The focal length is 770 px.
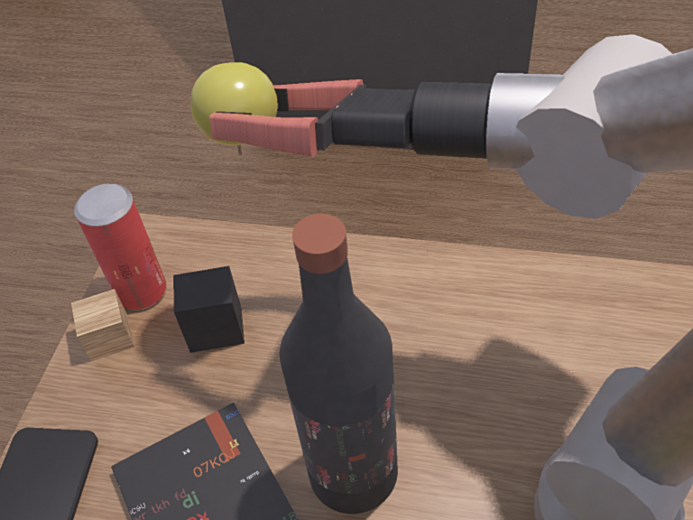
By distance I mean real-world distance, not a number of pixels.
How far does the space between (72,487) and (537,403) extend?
1.344 feet

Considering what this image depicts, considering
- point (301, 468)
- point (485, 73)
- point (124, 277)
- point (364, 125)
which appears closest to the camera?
point (364, 125)

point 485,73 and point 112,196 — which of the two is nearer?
point 112,196

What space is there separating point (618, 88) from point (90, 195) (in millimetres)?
475

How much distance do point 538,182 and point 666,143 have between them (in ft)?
0.377

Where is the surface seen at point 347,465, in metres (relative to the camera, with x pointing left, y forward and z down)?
(-0.001, 0.563, 0.150)

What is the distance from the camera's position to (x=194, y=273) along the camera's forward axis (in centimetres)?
72.5

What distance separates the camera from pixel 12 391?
5.363 feet

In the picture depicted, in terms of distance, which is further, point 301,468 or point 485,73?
point 485,73

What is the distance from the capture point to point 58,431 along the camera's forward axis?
691mm

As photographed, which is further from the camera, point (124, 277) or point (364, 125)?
point (124, 277)

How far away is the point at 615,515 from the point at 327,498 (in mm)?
227

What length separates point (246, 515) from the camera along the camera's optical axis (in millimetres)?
625

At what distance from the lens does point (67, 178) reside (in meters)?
2.060

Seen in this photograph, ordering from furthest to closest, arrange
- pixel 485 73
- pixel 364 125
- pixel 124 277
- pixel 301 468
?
pixel 485 73
pixel 124 277
pixel 301 468
pixel 364 125

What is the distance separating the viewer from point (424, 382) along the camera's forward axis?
707 millimetres

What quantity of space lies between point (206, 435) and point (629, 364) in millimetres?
388

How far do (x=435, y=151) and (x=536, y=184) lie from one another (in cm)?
7.1

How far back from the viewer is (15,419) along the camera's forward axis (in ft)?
5.215

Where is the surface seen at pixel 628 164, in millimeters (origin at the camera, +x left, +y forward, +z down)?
(-165, 448, -56)

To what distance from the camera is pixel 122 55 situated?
7.924 ft

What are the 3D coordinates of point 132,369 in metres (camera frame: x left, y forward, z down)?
(0.206, 0.739, 0.105)

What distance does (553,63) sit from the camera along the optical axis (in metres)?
2.235
